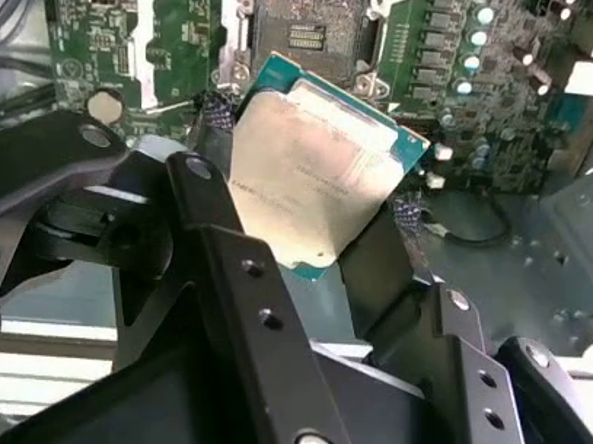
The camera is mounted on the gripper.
Question: Between the surface at (x=118, y=120) and the surface at (x=443, y=393), what's the distance? Answer in millimeters. Just the number.
Answer: 294

Question: From the camera, how far is the surface at (x=394, y=412)? Answer in millimeters. Just the number.
Answer: 86

Question: Depth reading at the surface at (x=443, y=393)? Answer in millimeters. Just the number.
Answer: 92

Question: What's the camera depth reading for the surface at (x=56, y=21)? Answer in millimeters. Just the number.
Answer: 302

Question: Along the viewing direction, how far away is the surface at (x=63, y=37)? Answer in millimeters. Just the number.
Answer: 311

